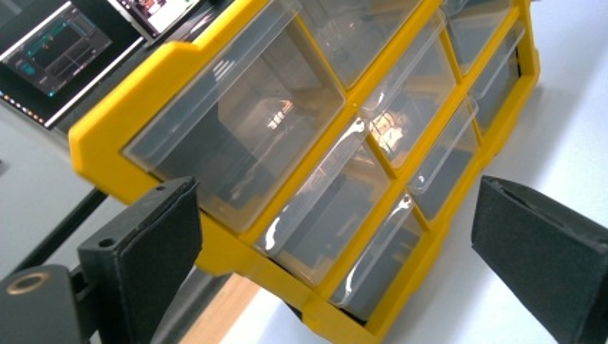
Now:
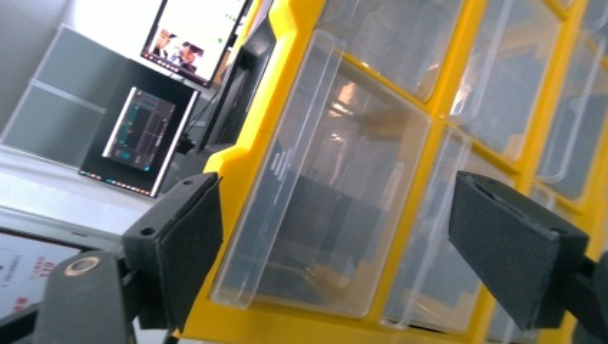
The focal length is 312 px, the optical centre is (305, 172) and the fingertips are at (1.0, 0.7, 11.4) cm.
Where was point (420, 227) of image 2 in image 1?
[302, 190]
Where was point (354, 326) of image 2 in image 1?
[234, 237]
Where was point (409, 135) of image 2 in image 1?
[325, 109]
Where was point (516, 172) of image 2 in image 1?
[395, 177]
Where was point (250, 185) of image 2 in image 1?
[192, 75]
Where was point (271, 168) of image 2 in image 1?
[213, 70]
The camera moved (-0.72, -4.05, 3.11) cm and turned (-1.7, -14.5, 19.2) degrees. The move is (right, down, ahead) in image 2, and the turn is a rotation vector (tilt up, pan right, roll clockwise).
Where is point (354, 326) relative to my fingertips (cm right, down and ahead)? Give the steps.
In image 1: (234, 237)
Lens distortion: small
Without the rotation = (234, 237) rotated by (1.7, 14.5, -19.2) degrees = (336, 233)
Parallax in y = 233 - 326 = -93 px
Pixels from centre = 233 - 172 = 61 px
Depth = (focal length * move down - pixels from centre * move ahead) / parallax = (312 * (-4.05) - 61 * 3.11) / (-93) = (-1263.6 - 189.71) / (-93) = -1453.31 / (-93) = 15.6 cm
Right of the camera = (x - centre x) * depth / focal length = (354 - 305) * 15.6 / 312 = 2.4 cm
Down from the camera = (y - centre y) * depth / focal length = (326 - 172) * 15.6 / 312 = 7.7 cm
Offset = (right, down, depth) - fingertips = (2.4, 7.7, 15.6) - (1.0, 0.7, 11.4) = (1.4, 7.0, 4.2) cm
If I closed now, would that point be between the fingertips? no
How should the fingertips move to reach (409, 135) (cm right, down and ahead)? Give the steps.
In image 1: (325, 109)
Lens distortion: small
Without the rotation = (325, 109) rotated by (1.7, 14.5, -19.2) degrees = (381, 80)
Parallax in y = 80 - 135 = -55 px
Pixels from centre = 80 - 172 = -92 px
Depth = (focal length * move down - pixels from centre * move ahead) / parallax = (312 * (-4.05) - (-92) * 3.11) / (-55) = (-1263.6 - (-286.12)) / (-55) = -977.48 / (-55) = 17.8 cm
Right of the camera = (x - centre x) * depth / focal length = (409 - 305) * 17.8 / 312 = 5.9 cm
Down from the camera = (y - centre y) * depth / focal length = (135 - 172) * 17.8 / 312 = -2.1 cm
Offset = (right, down, depth) - fingertips = (5.9, -2.1, 17.8) - (1.0, 0.7, 11.4) = (4.9, -2.8, 6.4) cm
If I closed now, would that point be between the fingertips? no
